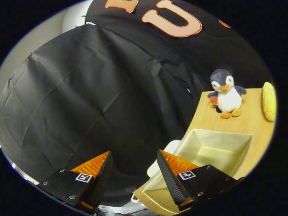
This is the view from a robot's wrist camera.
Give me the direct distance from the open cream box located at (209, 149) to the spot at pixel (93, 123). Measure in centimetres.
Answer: 60.5
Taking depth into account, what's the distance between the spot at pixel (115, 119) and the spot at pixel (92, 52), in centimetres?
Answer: 61.4
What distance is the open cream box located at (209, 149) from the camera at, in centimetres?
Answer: 26.0
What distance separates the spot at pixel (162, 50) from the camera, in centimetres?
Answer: 60.0
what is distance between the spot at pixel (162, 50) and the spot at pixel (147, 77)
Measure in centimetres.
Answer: 27.6
